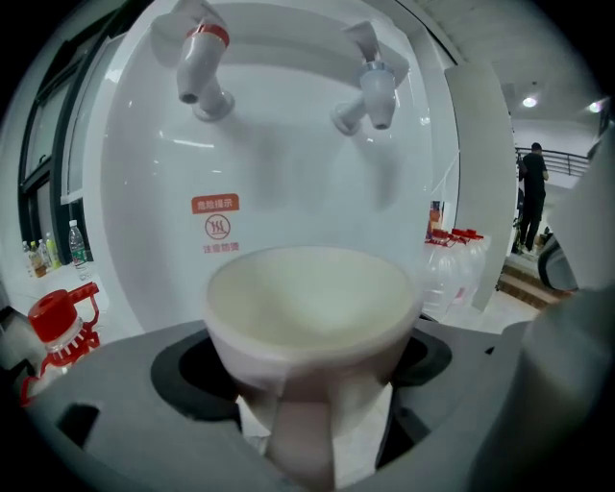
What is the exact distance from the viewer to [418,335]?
62 millimetres

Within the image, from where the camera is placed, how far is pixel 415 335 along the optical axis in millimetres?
62
